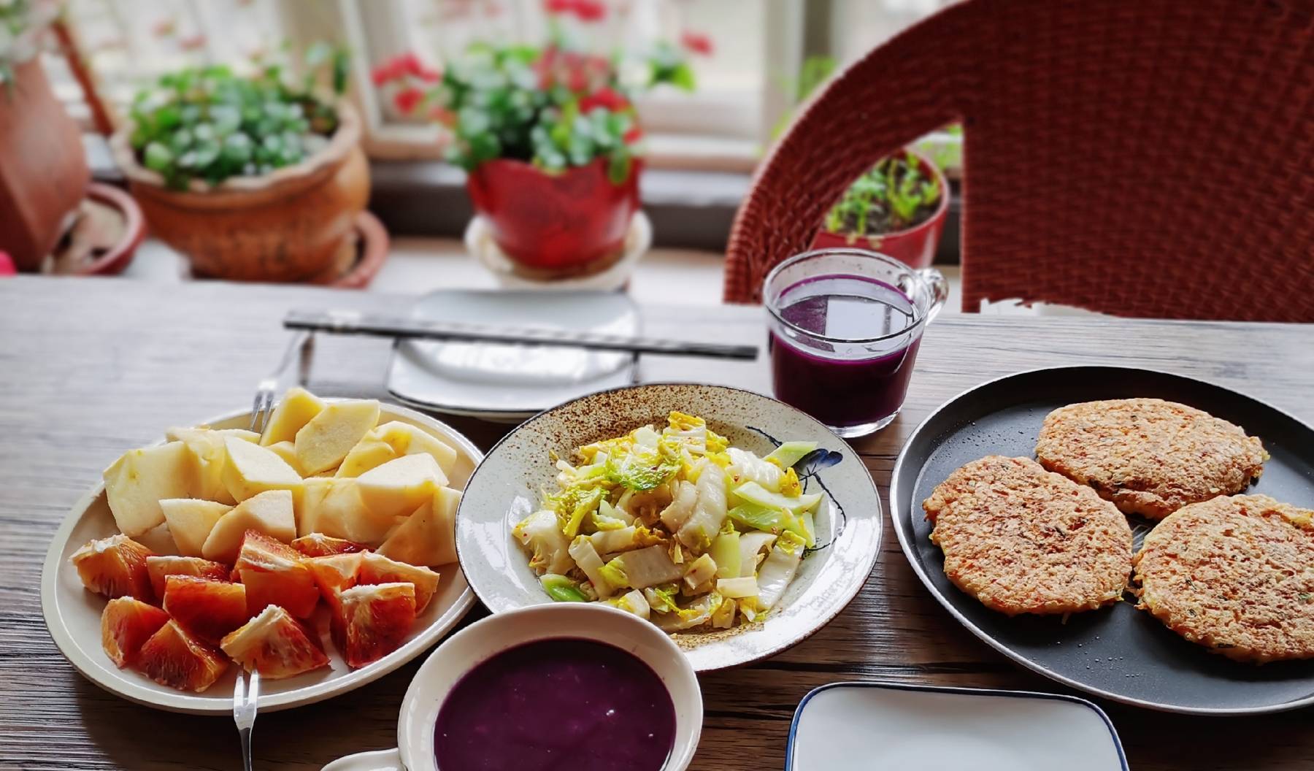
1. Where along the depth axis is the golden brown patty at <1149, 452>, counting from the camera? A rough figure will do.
Roughly 62 centimeters.
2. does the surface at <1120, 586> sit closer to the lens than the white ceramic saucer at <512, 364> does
Yes.
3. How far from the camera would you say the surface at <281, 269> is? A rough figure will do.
Roughly 127 centimeters.
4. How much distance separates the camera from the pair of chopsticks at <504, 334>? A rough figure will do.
Roughly 72 centimeters.
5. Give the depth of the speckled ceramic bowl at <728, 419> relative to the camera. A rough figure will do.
Roughly 64 centimeters.
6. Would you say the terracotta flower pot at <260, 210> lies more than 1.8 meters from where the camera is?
No.
